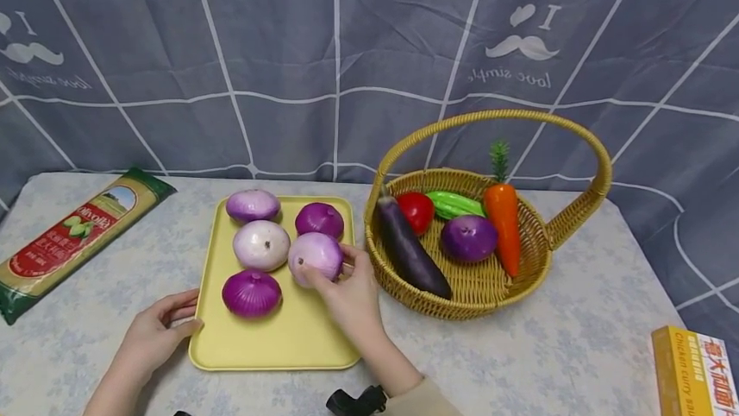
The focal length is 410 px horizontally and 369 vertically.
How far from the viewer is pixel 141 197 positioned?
0.610 metres

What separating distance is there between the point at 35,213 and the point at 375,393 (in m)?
0.592

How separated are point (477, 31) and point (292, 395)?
1.724ft

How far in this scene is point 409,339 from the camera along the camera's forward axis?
0.532 metres

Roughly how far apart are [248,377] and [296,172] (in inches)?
14.96

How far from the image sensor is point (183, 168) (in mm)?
655

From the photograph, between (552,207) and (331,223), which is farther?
(552,207)

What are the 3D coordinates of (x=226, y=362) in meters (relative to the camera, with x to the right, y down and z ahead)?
(-0.177, 0.213, 0.480)

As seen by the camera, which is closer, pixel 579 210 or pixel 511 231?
pixel 579 210

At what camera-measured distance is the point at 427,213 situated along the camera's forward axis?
617mm

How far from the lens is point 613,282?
635 millimetres

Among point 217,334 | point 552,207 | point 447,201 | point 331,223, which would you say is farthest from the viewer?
point 552,207

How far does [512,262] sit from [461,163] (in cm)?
20.1

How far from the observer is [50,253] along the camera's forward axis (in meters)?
0.521

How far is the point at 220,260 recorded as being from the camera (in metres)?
0.570

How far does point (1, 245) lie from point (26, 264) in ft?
0.289

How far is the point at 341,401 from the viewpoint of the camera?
43.3 centimetres

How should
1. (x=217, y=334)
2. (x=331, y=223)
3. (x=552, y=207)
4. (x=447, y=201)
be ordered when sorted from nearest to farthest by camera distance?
(x=217, y=334)
(x=331, y=223)
(x=447, y=201)
(x=552, y=207)

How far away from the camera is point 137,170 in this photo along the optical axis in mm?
647

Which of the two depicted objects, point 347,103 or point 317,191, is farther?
point 317,191

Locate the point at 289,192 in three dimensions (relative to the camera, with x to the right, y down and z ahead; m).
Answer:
(-0.137, -0.030, 0.683)

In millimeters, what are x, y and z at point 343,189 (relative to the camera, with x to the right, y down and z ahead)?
(-45, -34, 699)

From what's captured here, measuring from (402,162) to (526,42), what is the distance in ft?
0.815
